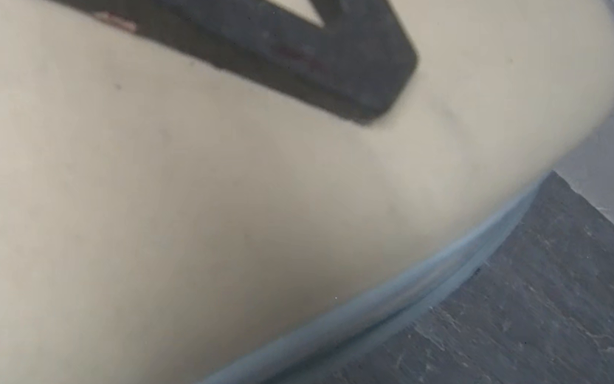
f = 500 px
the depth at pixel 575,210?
The depth is 19.8 inches.
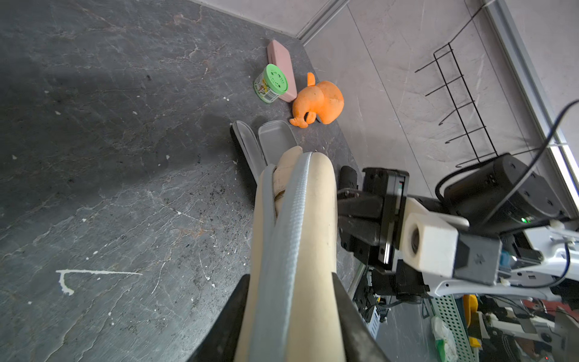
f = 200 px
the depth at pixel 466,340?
The depth is 30.7 inches.
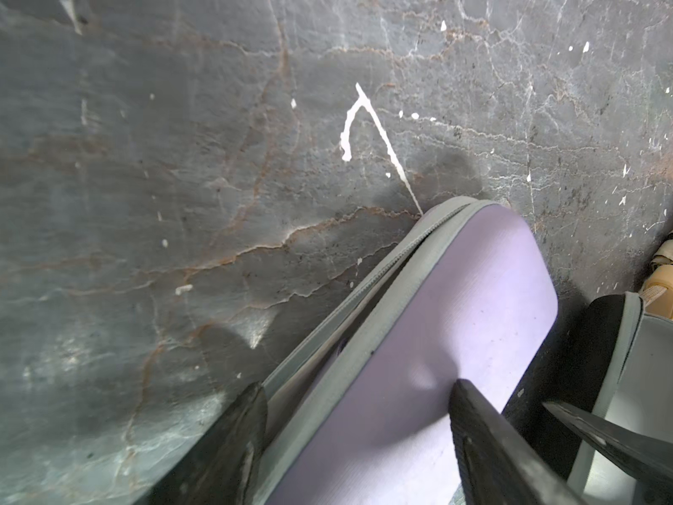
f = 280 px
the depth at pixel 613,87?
The depth is 6.7 inches.
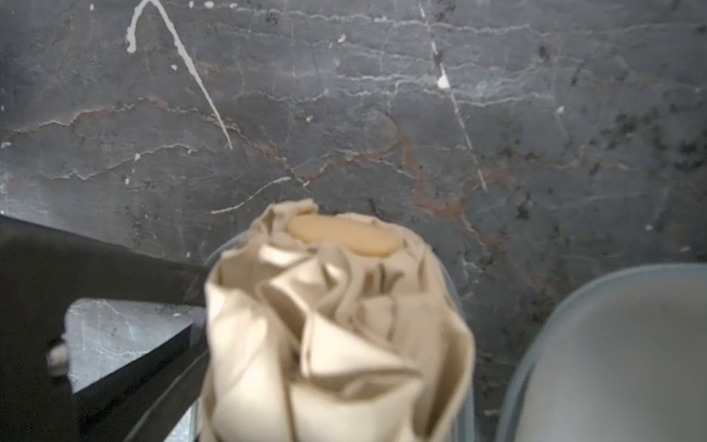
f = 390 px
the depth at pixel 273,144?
The depth is 5.4 inches.
